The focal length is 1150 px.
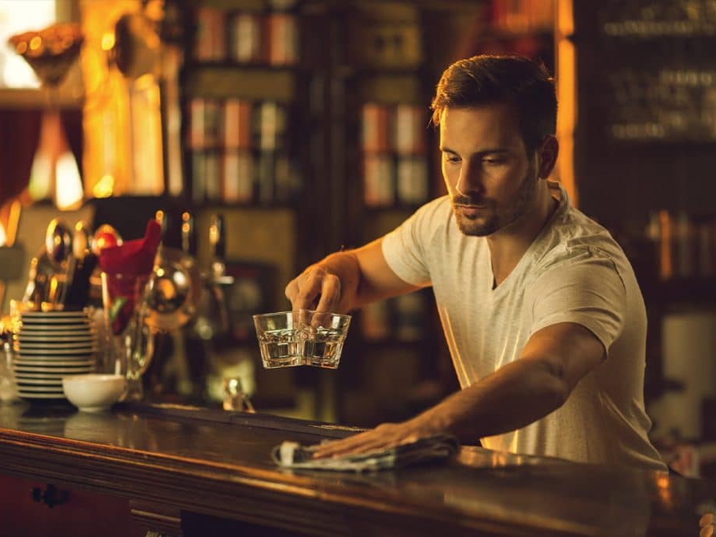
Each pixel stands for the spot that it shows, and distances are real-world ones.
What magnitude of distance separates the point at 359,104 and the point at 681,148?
8.95ft

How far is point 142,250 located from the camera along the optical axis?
2.66m

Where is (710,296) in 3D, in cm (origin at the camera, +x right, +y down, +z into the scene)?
(160, 13, 521)

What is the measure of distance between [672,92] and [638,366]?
336cm

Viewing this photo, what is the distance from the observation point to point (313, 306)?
227 centimetres

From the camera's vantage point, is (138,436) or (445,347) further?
(445,347)

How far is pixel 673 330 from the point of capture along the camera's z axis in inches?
188

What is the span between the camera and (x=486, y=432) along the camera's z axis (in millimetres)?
1672

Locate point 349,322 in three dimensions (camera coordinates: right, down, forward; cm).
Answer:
(-2, 10, 203)

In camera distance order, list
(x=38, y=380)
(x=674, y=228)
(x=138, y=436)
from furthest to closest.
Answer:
1. (x=674, y=228)
2. (x=38, y=380)
3. (x=138, y=436)

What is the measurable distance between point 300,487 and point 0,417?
101 cm

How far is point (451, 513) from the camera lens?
1.38 meters

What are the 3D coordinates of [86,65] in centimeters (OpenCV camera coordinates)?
(-220, -164, 927)

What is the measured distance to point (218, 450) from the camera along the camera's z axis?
181cm

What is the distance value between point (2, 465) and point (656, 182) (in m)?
4.03

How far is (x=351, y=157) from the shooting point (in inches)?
297

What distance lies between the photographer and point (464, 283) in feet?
7.83

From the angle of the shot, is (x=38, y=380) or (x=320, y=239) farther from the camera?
(x=320, y=239)

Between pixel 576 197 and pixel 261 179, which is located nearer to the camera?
pixel 576 197

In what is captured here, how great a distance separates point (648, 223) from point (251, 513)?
399cm

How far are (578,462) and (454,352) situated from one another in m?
0.78

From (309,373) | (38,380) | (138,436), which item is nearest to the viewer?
(138,436)

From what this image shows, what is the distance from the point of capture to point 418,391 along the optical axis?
7.51 meters
